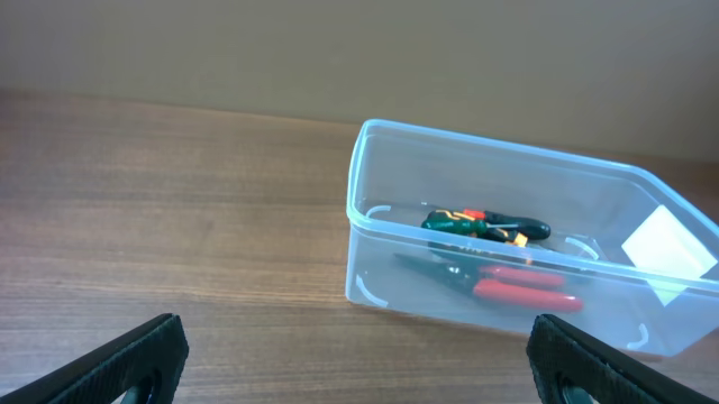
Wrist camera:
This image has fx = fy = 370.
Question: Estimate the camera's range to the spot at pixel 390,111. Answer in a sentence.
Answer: The spot at pixel 390,111 appears at a camera distance of 616mm.

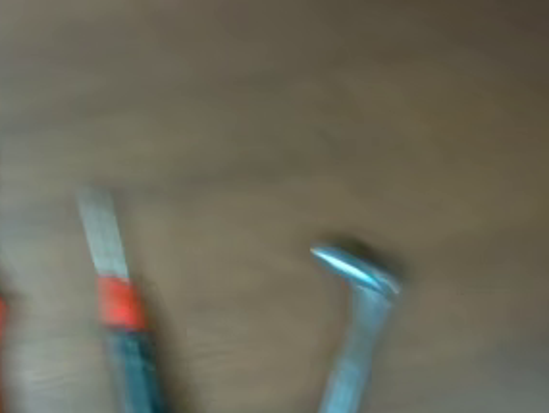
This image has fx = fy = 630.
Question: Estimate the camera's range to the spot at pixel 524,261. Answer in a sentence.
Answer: The spot at pixel 524,261 appears at a camera distance of 295mm.

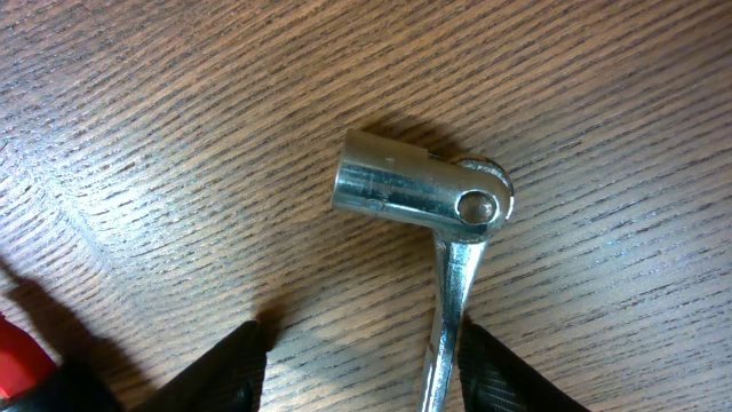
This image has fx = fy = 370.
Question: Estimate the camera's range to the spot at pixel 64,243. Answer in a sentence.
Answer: The spot at pixel 64,243 appears at a camera distance of 92mm.

